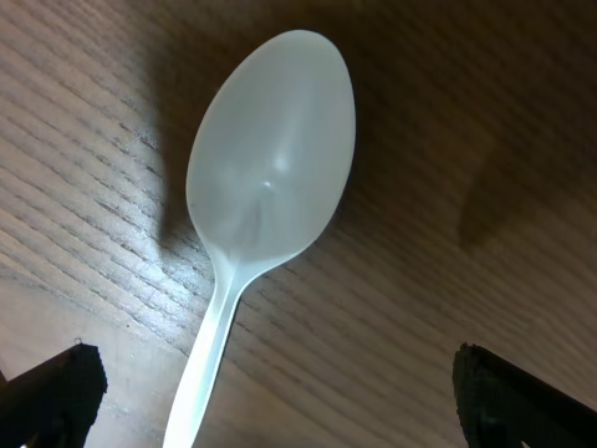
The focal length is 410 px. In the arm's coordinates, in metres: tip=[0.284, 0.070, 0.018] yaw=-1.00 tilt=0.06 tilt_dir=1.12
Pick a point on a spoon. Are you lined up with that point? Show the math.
Spoon: at (271, 157)
Going straight down, the gripper lands at: (273, 291)
Offset right in the picture ≈ -0.001 m
Offset up in the picture ≈ 0.045 m
Picture right, in the arm's axes = (cos(yaw), sin(yaw)) = (cos(-1.00), sin(-1.00)) = (0.540, -0.841)
Picture up, in the arm's axes = (-sin(yaw), cos(yaw)) = (0.841, 0.540)
Move = offset right * picture right + offset up * picture up = -0.001 * (0.540, -0.841) + 0.045 * (0.841, 0.540) = (0.037, 0.025) m
New position = tip + move = (0.284, 0.070) + (0.037, 0.025) = (0.321, 0.095) m
Distance to move = sqrt(0.037^2 + 0.025^2) = 0.045 m
Lined up (within 0.02 m)? 0.045 >= 0.02, so no
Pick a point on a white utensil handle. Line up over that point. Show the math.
White utensil handle: at (199, 375)
Going straight down, the gripper lands at: (273, 291)
Offset right in the picture ≈ -0.026 m
Offset up in the picture ≈ -0.035 m
Picture right, in the arm's axes = (cos(yaw), sin(yaw)) = (cos(-1.00), sin(-1.00)) = (0.540, -0.841)
Picture up, in the arm's axes = (-sin(yaw), cos(yaw)) = (0.841, 0.540)
Move = offset right * picture right + offset up * picture up = -0.026 * (0.540, -0.841) + (-0.035) * (0.841, 0.540) = (-0.043, 0.003) m
New position = tip + move = (0.284, 0.070) + (-0.043, 0.003) = (0.241, 0.073) m
Distance to move = sqrt((-0.043)^2 + 0.003^2) = 0.043 m
Lined up to begin with (within 0.02 m)? 0.043 >= 0.02, so no
